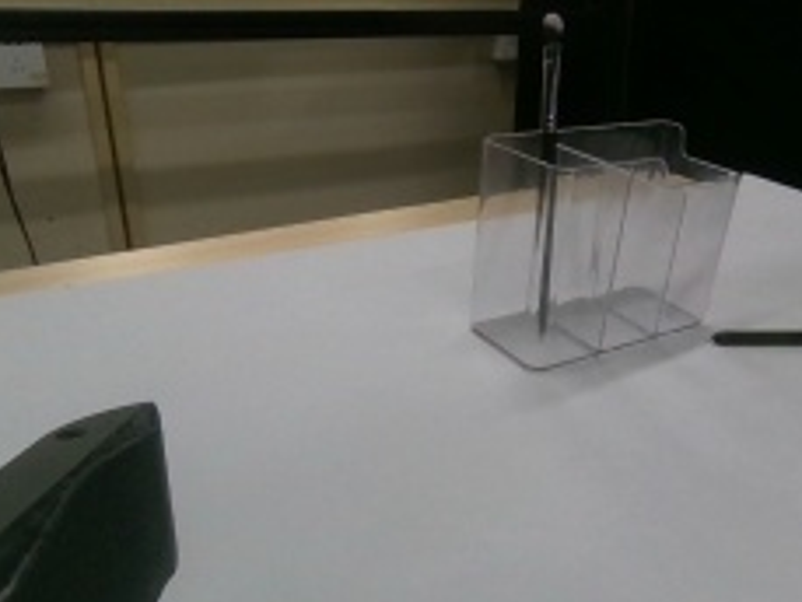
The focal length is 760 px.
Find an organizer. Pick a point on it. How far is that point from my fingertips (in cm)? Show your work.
Where the fingertips would meet: pixel (513, 432), depth ≈ 11.4 cm
Organizer: pixel (604, 211), depth ≈ 34.3 cm
Forward = object depth − fingertip depth = 34.3 − 11.4 = 22.9 cm
Right of the fingertips ≈ 6.0 cm
Down from the fingertips ≈ -8.5 cm
Total distance = √(forward² + right² + down²) = √(22.9² + 6.0² + (-8.5)²) = 25.2 cm
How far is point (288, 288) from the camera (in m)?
0.44
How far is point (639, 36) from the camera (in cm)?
146.0
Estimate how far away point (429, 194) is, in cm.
183.2
